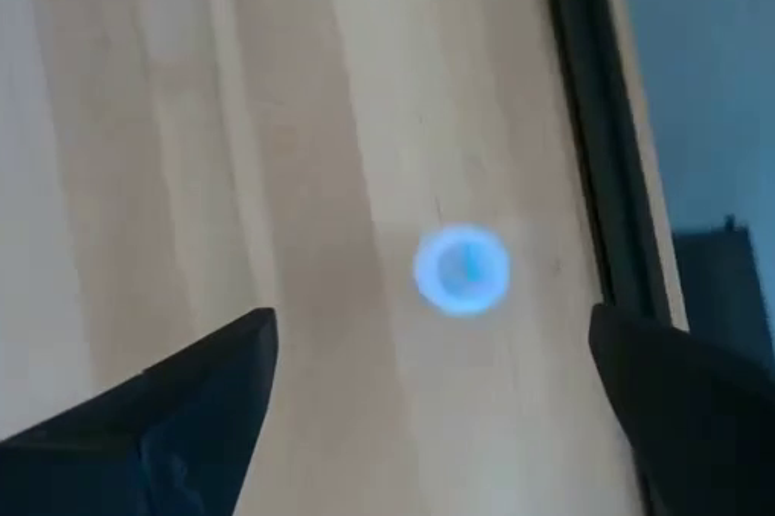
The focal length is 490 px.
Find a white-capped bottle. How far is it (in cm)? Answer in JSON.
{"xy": [463, 271], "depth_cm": 16.9}
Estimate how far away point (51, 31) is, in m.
0.235
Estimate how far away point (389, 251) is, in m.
0.231
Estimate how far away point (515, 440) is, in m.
0.228
